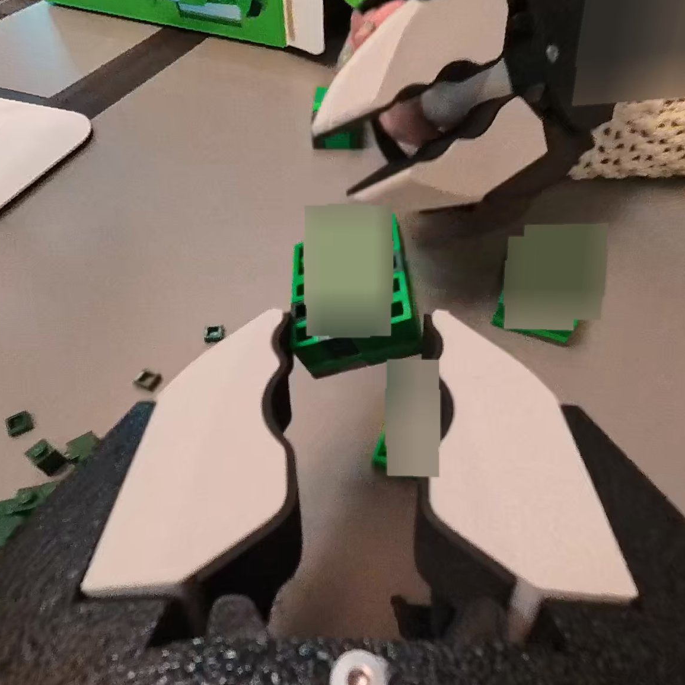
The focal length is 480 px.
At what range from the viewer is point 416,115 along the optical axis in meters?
0.223

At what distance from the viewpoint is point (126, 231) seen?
26.1cm

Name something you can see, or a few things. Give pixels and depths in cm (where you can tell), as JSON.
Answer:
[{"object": "green lego block", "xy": [351, 344]}, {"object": "grey table", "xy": [153, 242], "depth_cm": 25.4}, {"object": "small green lego assembly", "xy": [379, 455]}]

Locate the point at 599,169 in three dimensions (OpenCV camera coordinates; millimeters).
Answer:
(149, -100, 274)

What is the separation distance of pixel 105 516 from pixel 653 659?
0.074m

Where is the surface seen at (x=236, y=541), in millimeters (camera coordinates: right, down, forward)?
(-15, 28, 67)

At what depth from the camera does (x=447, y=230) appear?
0.842ft

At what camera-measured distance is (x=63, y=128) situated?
31.8cm

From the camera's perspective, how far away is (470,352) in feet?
0.353

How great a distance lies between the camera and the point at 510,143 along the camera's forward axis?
0.607 feet

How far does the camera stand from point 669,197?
27.1 cm

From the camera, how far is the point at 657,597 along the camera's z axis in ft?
0.197
